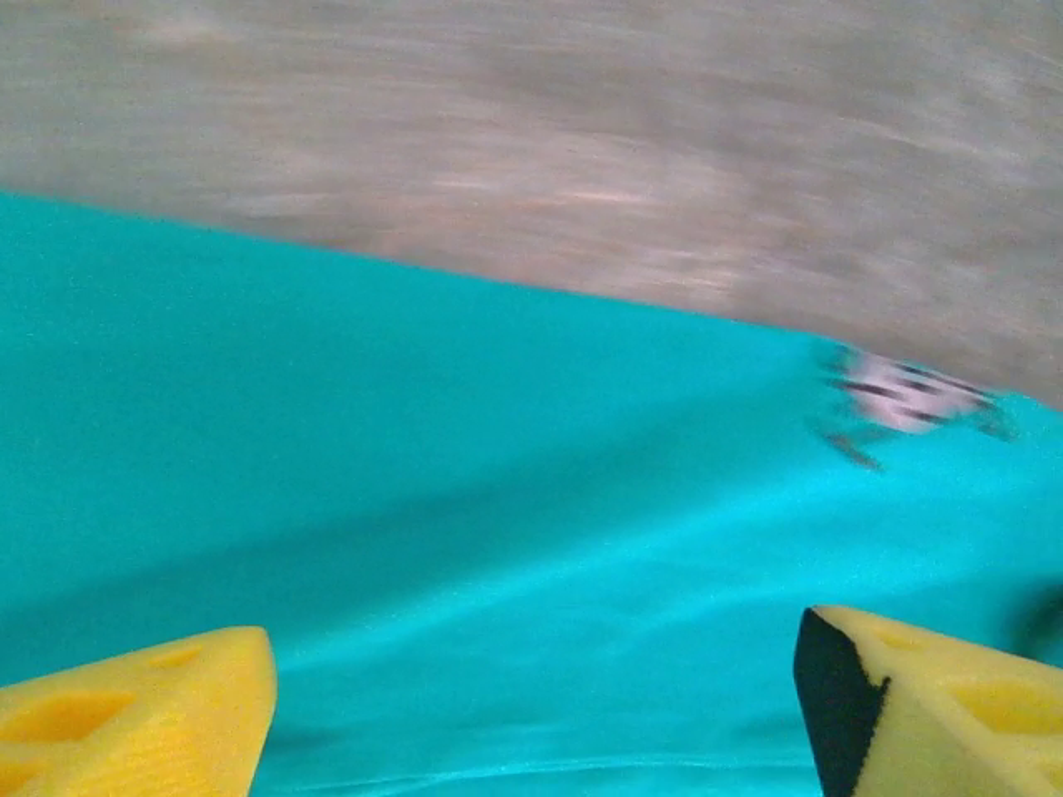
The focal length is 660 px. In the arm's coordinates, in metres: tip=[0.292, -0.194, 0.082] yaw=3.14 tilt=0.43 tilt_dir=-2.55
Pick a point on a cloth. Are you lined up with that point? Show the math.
Cloth: at (529, 530)
Where the gripper would land: (436, 495)
Gap right in the image ≈ 0.022 m
Gap up in the image ≈ -0.012 m
Image right, in the arm's axes = (cos(yaw), sin(yaw)) = (cos(3.14), sin(3.14)) = (-1.000, 0.002)
Image up, in the arm's axes = (-sin(yaw), cos(yaw)) = (-0.002, -1.000)
Move = gap right * image right + gap up * image up = 0.022 * (-1.000, 0.002) + (-0.012) * (-0.002, -1.000) = (-0.022, 0.012) m
Target = tip + move = (0.292, -0.194) + (-0.022, 0.012) = (0.270, -0.182) m
Distance to move = sqrt((-0.022)^2 + 0.012^2) = 0.025 m
Lined up (within 0.02 m)? 0.025 >= 0.02, so no
